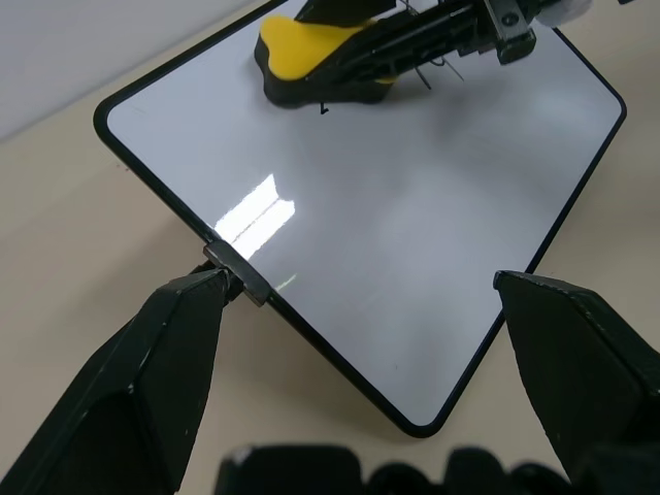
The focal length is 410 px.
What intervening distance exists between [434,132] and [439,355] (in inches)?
4.64

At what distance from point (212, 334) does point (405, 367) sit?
110 mm

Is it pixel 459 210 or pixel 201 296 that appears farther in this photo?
pixel 459 210

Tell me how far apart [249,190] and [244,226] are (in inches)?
0.67

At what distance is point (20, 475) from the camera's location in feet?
0.168

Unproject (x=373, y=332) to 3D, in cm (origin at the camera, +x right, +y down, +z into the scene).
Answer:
(1.9, 3.7, 18.0)

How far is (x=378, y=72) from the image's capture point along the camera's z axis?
0.178m

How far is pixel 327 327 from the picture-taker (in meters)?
0.174

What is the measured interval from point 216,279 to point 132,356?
0.039 m

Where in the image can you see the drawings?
(441, 64)

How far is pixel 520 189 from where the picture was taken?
230 millimetres

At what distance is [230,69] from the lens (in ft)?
0.627

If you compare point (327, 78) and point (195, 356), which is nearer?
point (195, 356)

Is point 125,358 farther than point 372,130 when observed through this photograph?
No

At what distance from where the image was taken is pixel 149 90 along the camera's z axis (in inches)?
6.87

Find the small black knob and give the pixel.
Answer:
(234, 272)

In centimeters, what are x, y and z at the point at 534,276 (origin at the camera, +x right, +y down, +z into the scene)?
(5.0, 0.7, 9.8)

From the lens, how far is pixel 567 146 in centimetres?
25.3

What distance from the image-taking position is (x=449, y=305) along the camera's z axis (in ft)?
0.640
